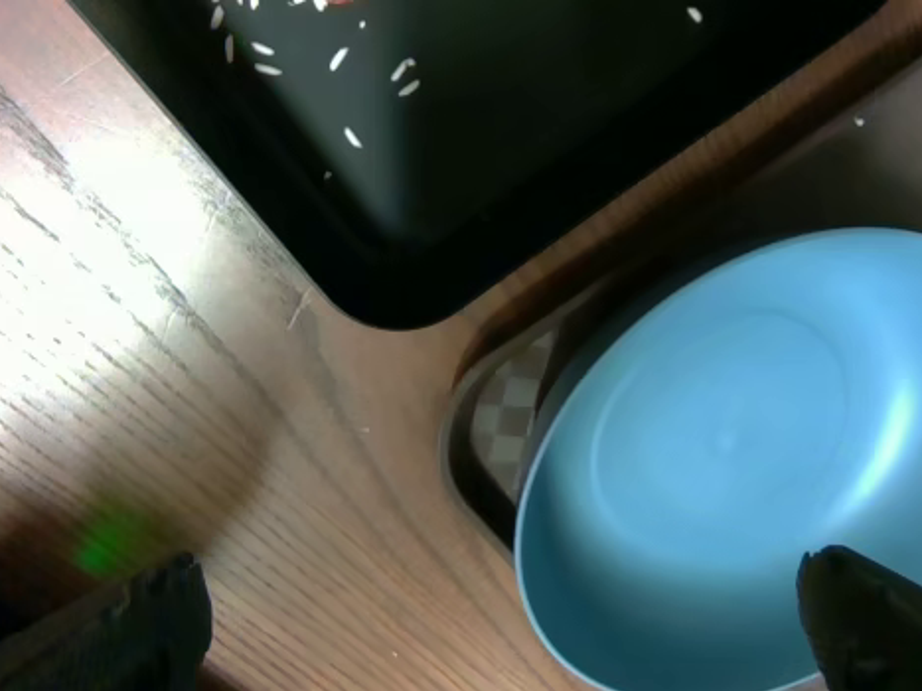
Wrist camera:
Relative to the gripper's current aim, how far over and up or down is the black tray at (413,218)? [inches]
1.1 left, 0.9 up
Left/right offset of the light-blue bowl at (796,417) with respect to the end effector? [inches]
4.9 right
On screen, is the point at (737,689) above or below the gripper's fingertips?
Below.
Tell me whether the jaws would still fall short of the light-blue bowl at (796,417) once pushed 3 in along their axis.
Yes.
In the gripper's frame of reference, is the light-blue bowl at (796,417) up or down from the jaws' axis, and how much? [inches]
2.7 down
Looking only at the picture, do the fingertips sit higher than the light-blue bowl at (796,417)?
No.
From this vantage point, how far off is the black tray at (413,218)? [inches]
8.1
